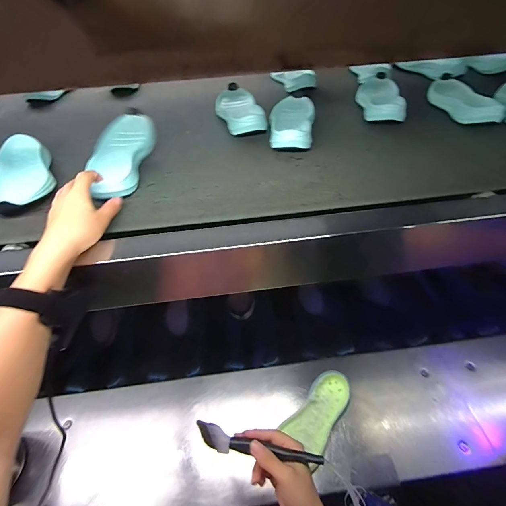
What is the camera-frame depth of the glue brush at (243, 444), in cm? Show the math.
Edge pixels: (198, 428), (323, 465)
Real span across the line of sight ≈ 17.0 cm
Span in pixels = √((323 - 198)² + (465 - 428)²) = 130 px
Focal length ≈ 290 px
Distance from the camera = focal length · real span / span in pixels = 290 · 17.0 / 130 = 37.9 cm
